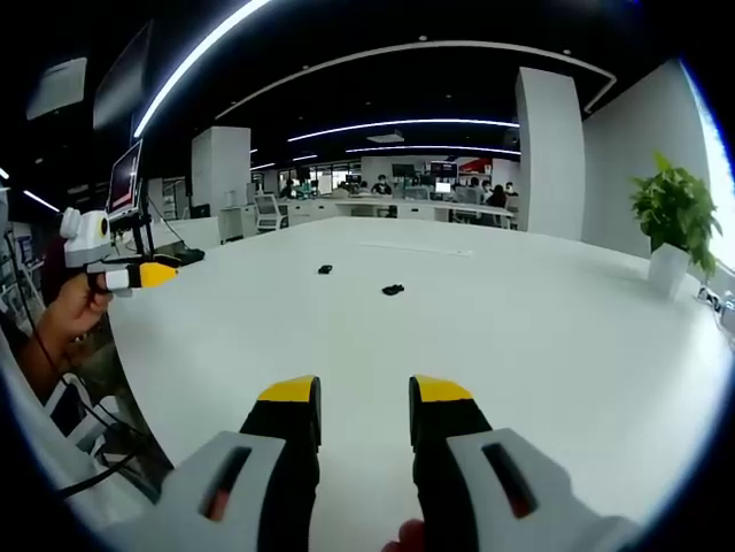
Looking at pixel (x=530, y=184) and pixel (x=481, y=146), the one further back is pixel (x=481, y=146).
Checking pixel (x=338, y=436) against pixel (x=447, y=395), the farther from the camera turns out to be pixel (x=338, y=436).
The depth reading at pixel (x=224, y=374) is 7.0 inches.
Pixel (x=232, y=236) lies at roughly 162.7 inches from the camera.
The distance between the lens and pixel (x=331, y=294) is 13.5 inches.
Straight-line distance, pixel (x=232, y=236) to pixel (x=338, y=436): 189.7 inches.
